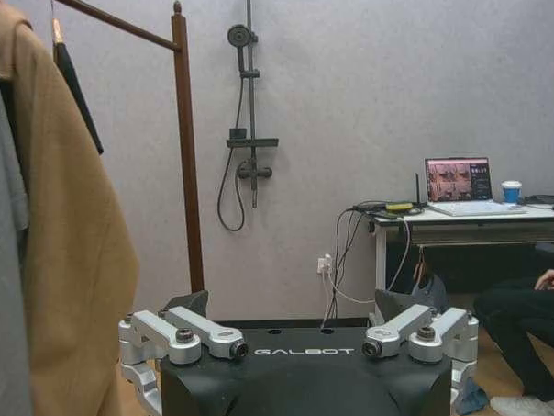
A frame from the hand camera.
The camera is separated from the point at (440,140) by 5.6 ft.
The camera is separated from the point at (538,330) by 3.6 ft.
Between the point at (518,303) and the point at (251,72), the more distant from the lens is the point at (251,72).
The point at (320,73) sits 5.4 ft from the camera.
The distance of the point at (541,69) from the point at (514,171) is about 1.7 ft.
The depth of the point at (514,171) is 5.7 ft.
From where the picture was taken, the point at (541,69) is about 5.5 ft away.
